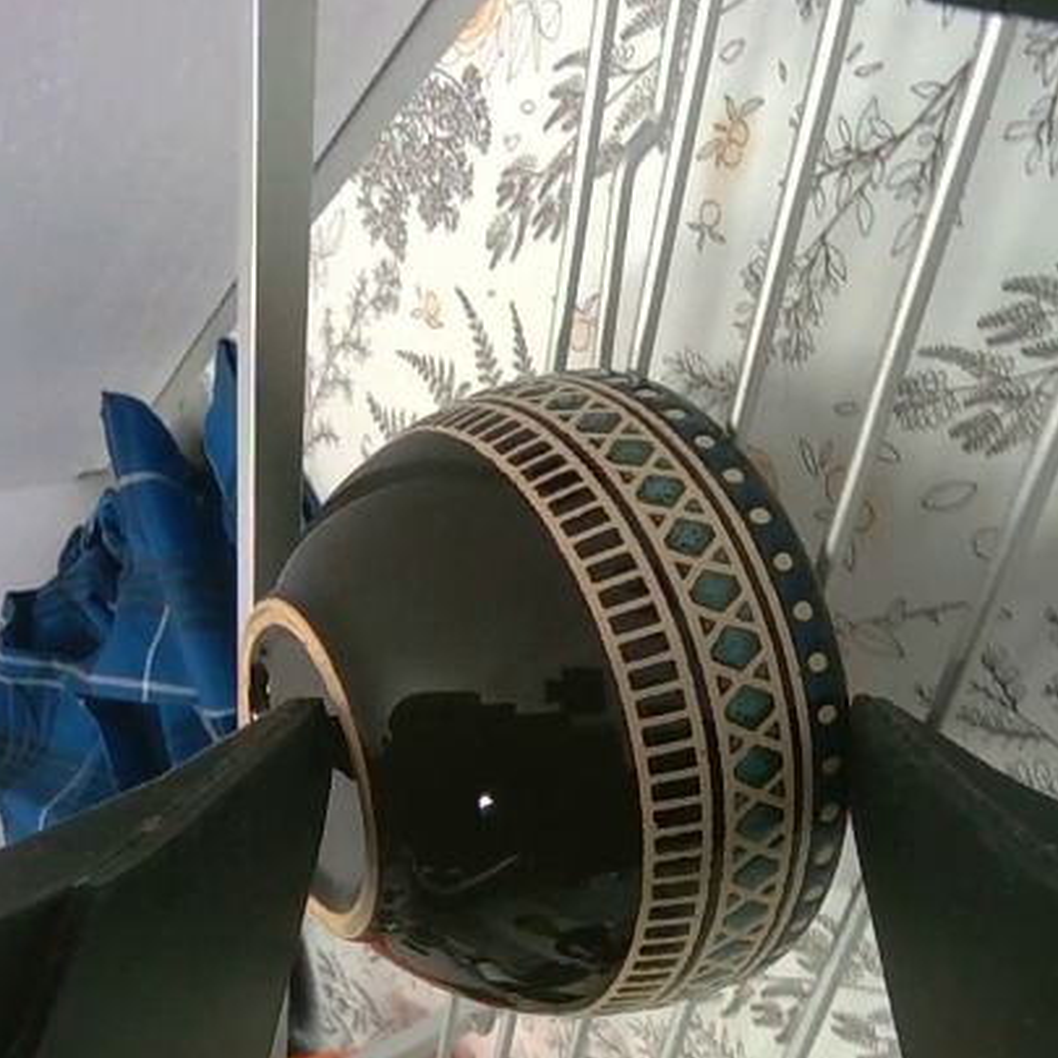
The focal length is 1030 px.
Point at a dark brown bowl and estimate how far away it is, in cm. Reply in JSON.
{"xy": [549, 711], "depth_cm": 12.8}
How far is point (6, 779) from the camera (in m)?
0.589
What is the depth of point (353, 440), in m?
0.366
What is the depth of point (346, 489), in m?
0.155
